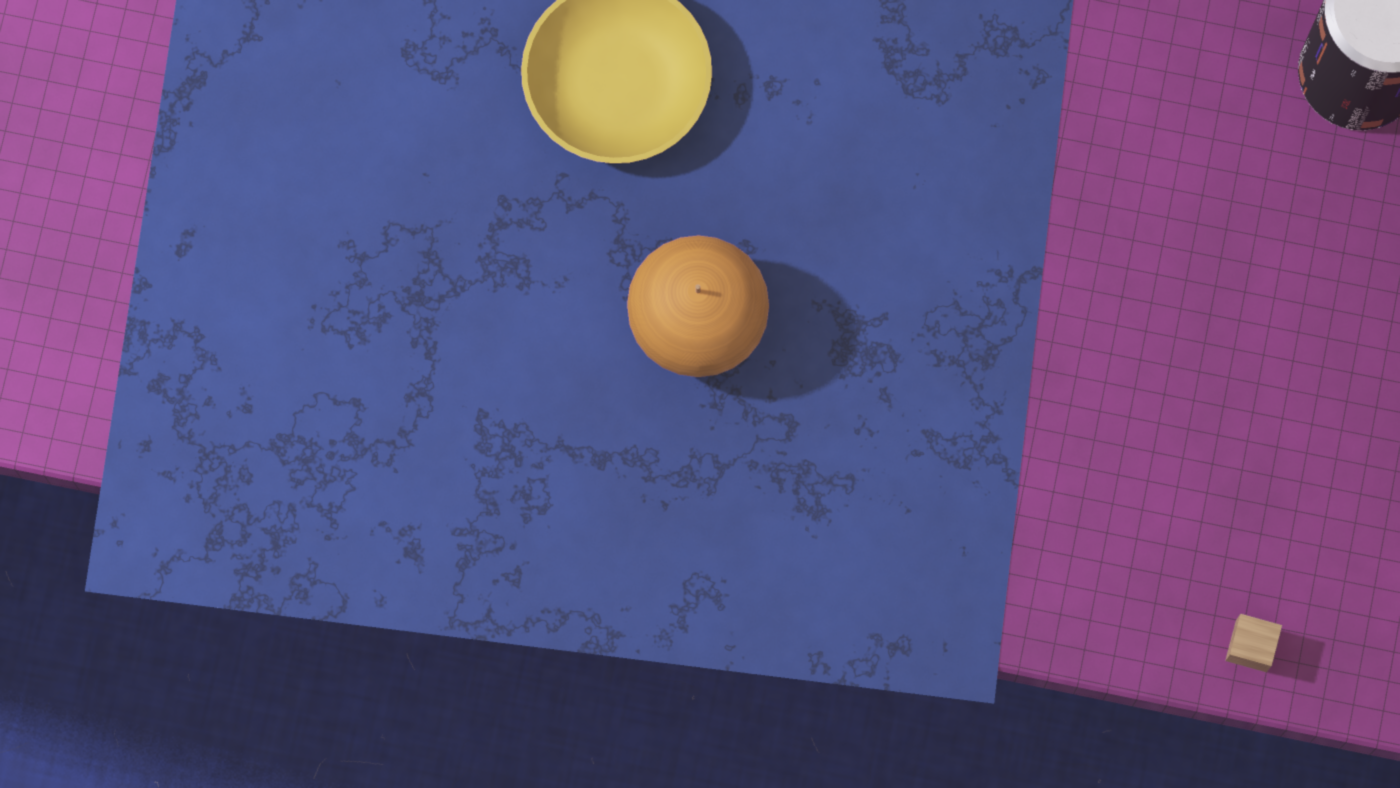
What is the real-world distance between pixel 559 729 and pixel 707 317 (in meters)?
0.816

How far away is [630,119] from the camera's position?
2523 millimetres

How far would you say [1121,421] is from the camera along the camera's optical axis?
2.492 meters

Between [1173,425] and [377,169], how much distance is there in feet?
1.467

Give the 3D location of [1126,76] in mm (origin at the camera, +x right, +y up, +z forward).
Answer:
(230, 171, 2532)

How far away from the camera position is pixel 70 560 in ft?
10.580

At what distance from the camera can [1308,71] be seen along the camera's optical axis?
2494 millimetres

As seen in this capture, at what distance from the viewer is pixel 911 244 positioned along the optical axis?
2.512 meters

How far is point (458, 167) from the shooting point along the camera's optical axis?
2.521 metres

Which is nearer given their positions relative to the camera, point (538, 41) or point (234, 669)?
point (538, 41)

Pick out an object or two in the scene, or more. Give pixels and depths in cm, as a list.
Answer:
- bowl (616, 76): 252.8 cm

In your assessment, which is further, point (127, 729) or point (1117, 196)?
point (127, 729)

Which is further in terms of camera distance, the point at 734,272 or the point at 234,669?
the point at 234,669

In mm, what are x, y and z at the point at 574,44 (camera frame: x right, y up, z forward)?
(-68, 188, 2530)

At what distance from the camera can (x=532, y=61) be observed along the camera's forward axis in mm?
2513

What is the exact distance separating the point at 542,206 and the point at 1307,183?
16.16 inches

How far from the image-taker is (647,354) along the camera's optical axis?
246.5 cm

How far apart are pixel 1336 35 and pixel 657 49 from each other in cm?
36.9
